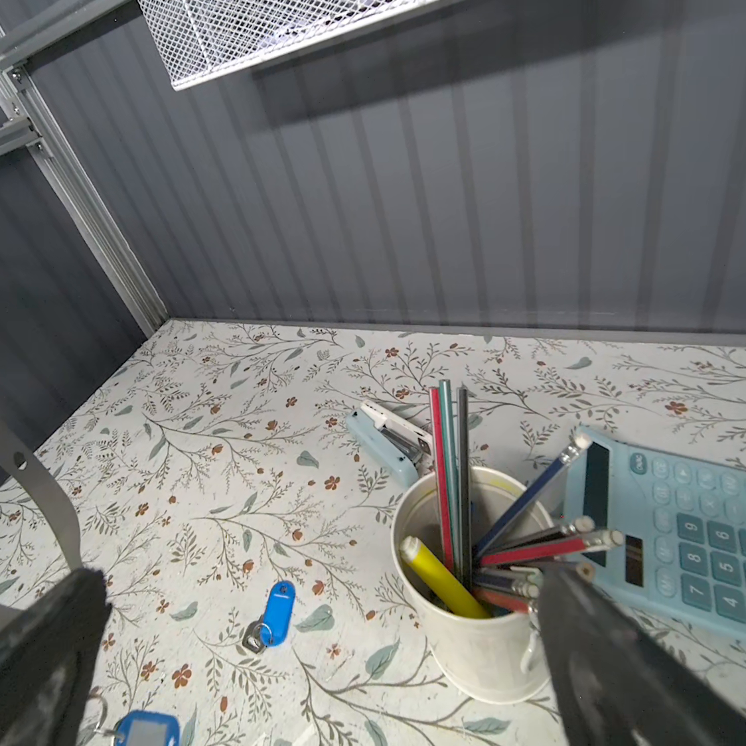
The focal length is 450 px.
In the camera's view, shifting the gripper which way, right or left, would widen the sideways gap to the pale blue calculator? Answer: left
Which of the pale blue calculator or the blue plastic-tagged key at pixel [277, 614] would come nearer the other if slid rightward in the camera's view? Answer: the blue plastic-tagged key
After turning the printed photo 360 degrees, which side of the blue plastic-tagged key at pixel [277, 614] is the stapler on, left or right? Answer: right
If the picture loses rows of pixels from its bottom, does the stapler outlast the blue plastic-tagged key at pixel [277, 614]? Answer: yes
Suppose a depth sensor's output is colored so far things are bright and near things are dark. Which of the pale blue calculator or the stapler shows up darker? Answer: the pale blue calculator
To make the stapler as far from the camera as the pale blue calculator, which way would the stapler need to move, away from the camera or toward the camera? Answer: toward the camera
